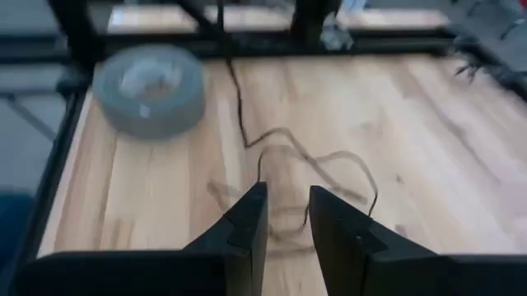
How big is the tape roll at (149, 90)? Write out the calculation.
Real size: about 12.9 cm
Edge pixels: (93, 92), (203, 92)
Size in the image = 203 - 93 = 110 px
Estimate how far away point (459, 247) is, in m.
0.292
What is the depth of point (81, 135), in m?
0.337
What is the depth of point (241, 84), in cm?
42.7
